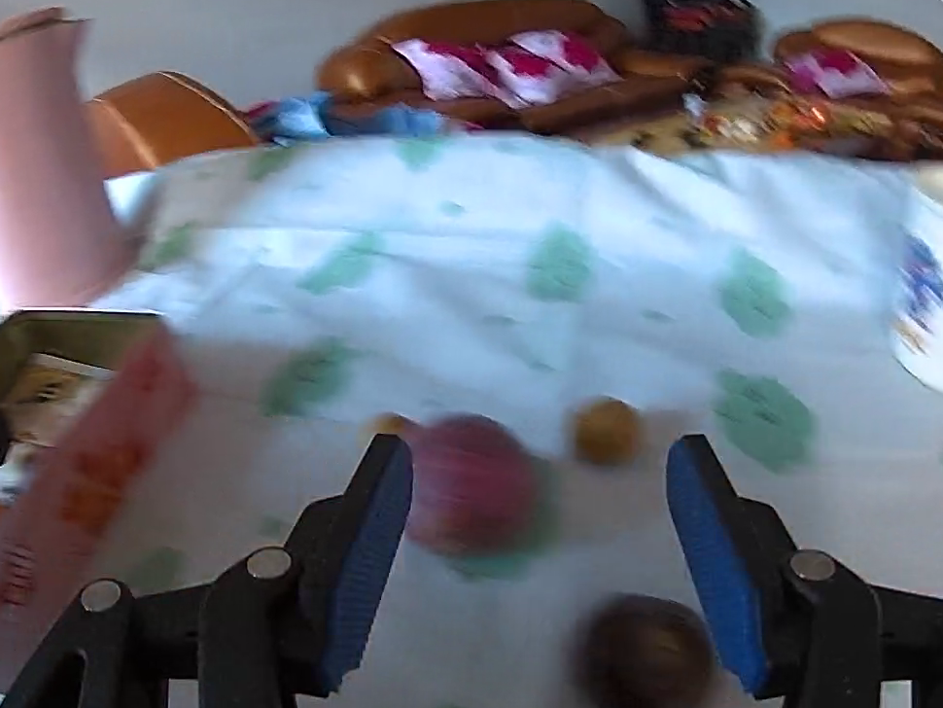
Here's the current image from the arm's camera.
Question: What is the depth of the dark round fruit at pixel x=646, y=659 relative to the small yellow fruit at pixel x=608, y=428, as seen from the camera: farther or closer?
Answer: Closer

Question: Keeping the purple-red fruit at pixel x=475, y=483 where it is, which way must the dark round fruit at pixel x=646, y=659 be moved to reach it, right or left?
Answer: Left

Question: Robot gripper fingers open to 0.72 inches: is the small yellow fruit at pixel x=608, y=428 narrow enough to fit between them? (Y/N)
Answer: N

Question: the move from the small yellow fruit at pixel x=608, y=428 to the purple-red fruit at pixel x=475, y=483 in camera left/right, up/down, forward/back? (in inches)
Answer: Left by 1.8 inches, down by 0.2 inches, back by 2.0 inches

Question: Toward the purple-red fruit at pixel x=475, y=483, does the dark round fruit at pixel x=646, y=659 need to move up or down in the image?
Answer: Up

